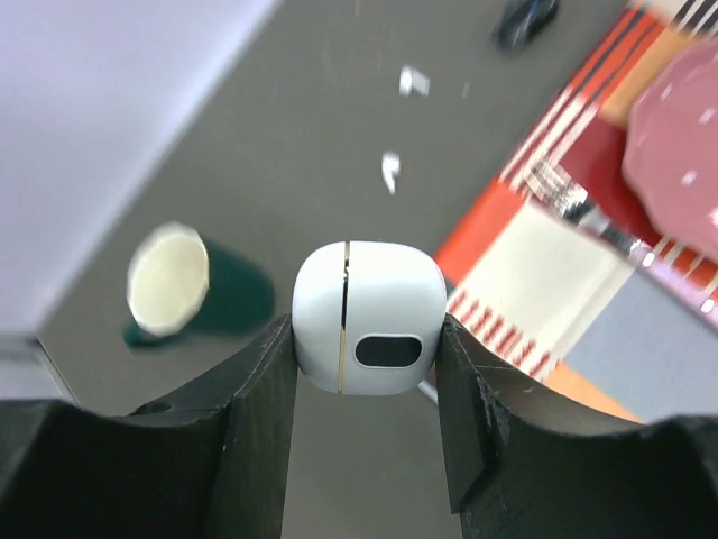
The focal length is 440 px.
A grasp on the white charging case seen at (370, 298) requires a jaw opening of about 1.7 inches.
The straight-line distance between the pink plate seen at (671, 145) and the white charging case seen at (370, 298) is 12.8 inches.
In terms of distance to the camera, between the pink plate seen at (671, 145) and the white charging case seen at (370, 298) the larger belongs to the pink plate.
